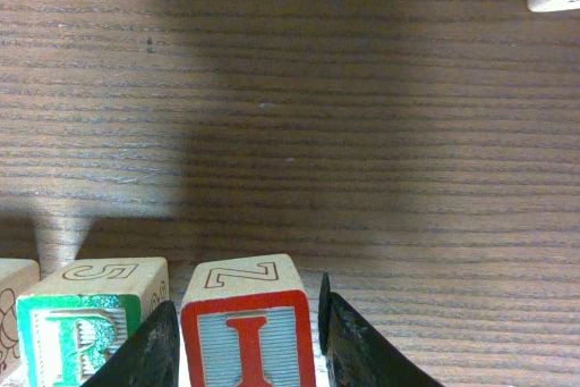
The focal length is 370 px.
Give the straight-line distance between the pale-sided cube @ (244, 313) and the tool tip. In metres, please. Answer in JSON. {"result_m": 0.012}
